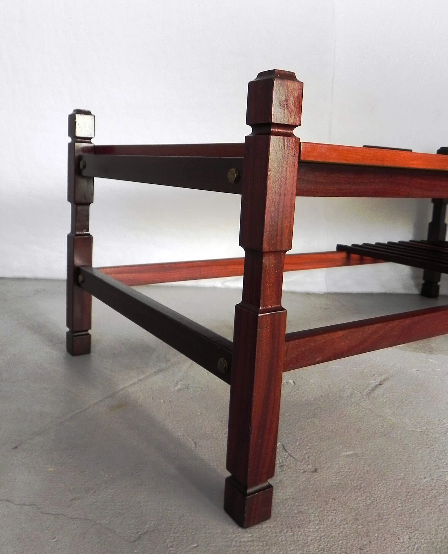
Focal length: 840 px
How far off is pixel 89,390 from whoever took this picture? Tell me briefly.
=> That's 1305 millimetres.
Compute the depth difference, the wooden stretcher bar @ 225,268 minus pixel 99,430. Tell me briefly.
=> By about 344 millimetres.
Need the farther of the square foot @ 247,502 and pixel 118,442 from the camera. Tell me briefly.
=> The farther one is pixel 118,442.
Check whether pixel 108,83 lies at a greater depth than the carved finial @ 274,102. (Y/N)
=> Y
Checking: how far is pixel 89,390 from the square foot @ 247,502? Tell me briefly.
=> Looks like 418 millimetres.
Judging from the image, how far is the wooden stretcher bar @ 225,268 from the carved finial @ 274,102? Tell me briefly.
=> Approximately 655 millimetres.
